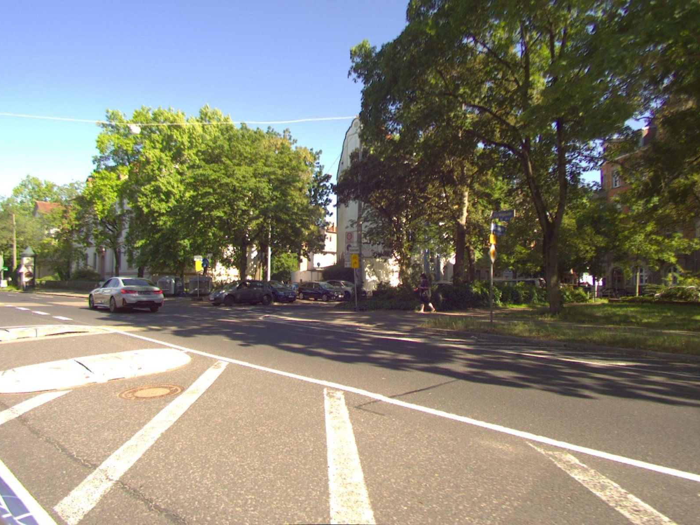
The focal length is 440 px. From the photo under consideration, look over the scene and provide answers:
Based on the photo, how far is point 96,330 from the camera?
1184cm

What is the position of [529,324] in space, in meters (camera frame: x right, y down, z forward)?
(5.77, 1.95, 14.32)

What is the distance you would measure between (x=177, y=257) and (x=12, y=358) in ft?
98.1

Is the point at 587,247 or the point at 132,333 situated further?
the point at 587,247

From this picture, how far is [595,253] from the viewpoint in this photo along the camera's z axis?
38856 mm

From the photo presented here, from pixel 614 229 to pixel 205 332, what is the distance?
32619 millimetres

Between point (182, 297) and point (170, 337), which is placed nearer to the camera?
point (170, 337)

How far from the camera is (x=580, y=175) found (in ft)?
50.2

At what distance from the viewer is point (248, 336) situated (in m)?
11.5

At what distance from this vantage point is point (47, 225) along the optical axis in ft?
237

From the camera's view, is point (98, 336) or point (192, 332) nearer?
point (98, 336)

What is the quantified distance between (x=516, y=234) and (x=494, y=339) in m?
22.1

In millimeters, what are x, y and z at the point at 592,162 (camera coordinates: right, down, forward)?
(10006, -4019, 18465)

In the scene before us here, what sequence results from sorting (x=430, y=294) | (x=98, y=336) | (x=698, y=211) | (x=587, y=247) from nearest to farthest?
(x=98, y=336) < (x=430, y=294) < (x=698, y=211) < (x=587, y=247)

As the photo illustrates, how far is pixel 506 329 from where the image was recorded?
12.7 metres

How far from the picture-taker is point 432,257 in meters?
57.1

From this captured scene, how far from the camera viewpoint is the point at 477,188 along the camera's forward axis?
69.1 ft

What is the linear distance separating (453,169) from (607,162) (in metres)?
6.02

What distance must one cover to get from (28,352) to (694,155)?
783 inches

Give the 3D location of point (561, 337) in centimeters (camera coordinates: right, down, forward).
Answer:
(543, 186, 1141)

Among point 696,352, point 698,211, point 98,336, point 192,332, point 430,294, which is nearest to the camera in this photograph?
point 696,352

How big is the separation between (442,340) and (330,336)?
2996 mm

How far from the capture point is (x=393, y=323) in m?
15.4
